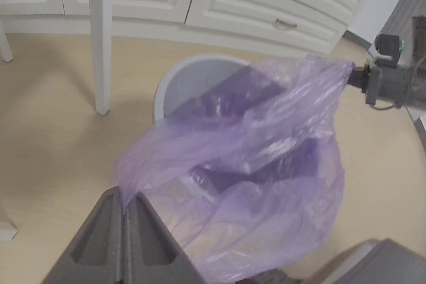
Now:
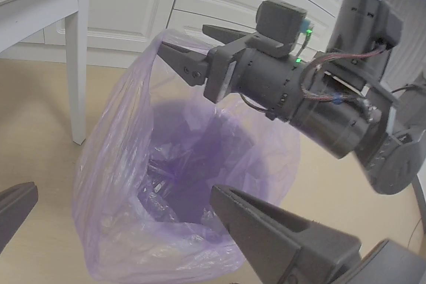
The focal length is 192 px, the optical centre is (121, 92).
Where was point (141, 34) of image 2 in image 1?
[166, 1]
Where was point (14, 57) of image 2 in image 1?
[33, 30]
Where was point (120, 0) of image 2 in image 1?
out of view
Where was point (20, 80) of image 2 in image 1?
[41, 53]
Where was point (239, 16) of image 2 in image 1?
out of view
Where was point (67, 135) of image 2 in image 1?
[90, 106]
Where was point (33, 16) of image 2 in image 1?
out of view
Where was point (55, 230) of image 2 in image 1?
[77, 206]
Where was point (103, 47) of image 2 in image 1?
[126, 16]
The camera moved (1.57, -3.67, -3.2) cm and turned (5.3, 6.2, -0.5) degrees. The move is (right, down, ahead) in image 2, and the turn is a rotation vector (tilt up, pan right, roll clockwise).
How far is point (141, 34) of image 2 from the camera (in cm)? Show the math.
Match in image 1: (166, 1)
Lens distortion: too large to triangulate
Depth by eye ≈ 62.0 cm
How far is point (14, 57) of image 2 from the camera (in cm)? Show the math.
Match in image 1: (33, 30)
Lens distortion: too large to triangulate
Depth by eye ≈ 67.0 cm
